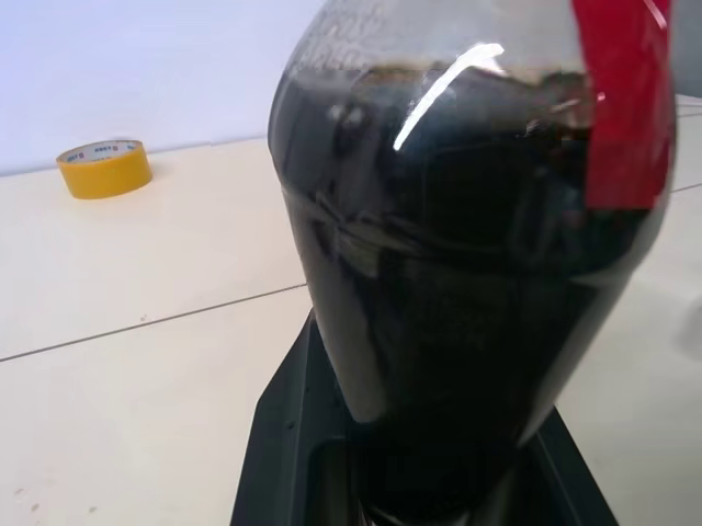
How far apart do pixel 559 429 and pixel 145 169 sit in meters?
0.526

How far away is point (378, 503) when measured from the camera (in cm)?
6.6

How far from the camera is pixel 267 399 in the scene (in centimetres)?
6.8

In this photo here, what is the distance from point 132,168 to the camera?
0.479 meters

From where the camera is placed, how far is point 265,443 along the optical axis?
60 millimetres

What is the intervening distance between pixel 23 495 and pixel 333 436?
19.8 cm

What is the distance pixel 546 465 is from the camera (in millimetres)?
63

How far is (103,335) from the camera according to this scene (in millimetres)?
270

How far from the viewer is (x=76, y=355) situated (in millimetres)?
256

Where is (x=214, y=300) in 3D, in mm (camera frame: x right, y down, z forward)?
(-93, 25, 293)

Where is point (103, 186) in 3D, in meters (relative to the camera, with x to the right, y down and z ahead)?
(-0.269, -0.085, 0.465)

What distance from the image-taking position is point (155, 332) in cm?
26.8

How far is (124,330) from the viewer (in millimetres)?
273

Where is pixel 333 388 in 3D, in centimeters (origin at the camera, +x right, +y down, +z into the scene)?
(-0.3, 1.9, 6.5)
